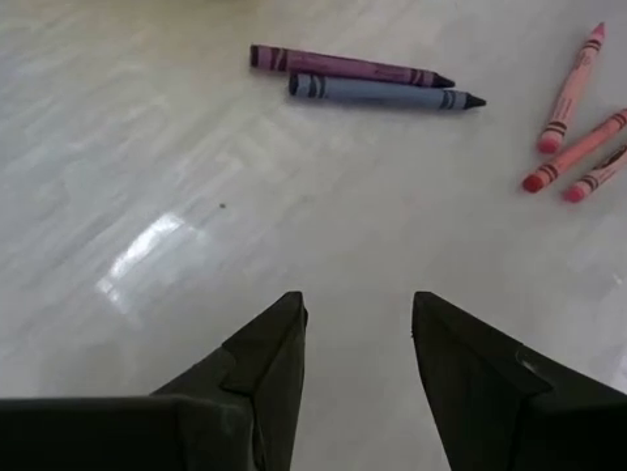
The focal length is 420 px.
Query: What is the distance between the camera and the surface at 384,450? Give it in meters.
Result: Somewhere near 0.154 m.
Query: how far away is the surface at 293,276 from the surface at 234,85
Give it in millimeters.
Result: It's about 79 mm.
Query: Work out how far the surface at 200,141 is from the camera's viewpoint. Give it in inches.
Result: 6.3 in, roughly.
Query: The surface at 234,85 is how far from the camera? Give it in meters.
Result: Approximately 0.167 m.
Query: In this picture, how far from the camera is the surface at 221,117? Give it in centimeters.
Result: The camera is 16.3 cm from the surface at 221,117.
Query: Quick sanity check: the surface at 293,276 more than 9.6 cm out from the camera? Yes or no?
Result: yes
